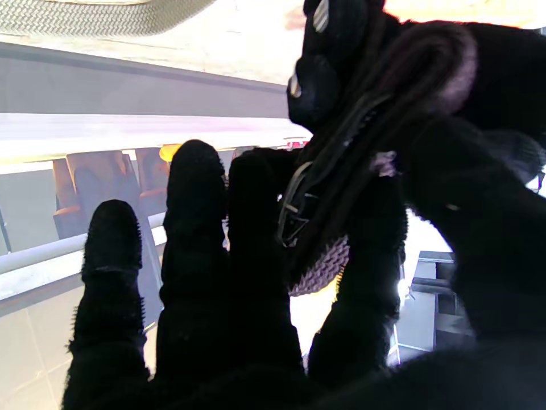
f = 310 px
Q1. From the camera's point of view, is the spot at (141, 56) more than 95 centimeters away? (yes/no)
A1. No.

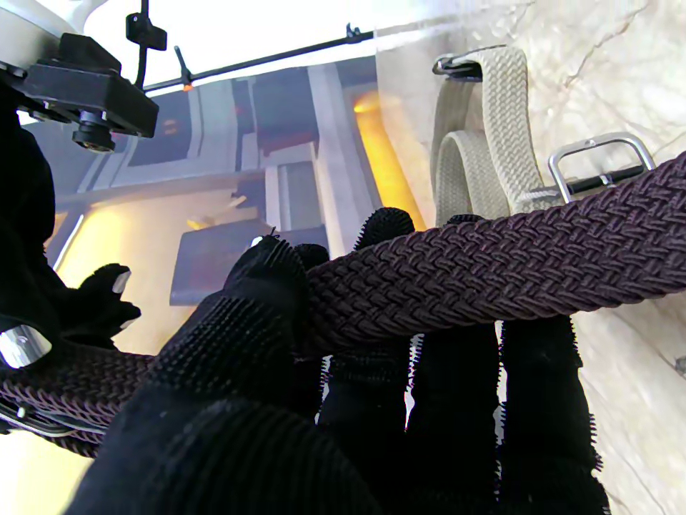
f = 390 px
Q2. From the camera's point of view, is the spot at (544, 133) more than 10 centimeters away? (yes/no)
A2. Yes.

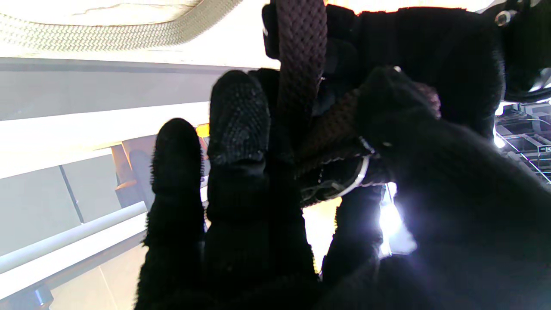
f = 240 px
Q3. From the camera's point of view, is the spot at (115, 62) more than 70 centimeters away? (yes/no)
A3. No.

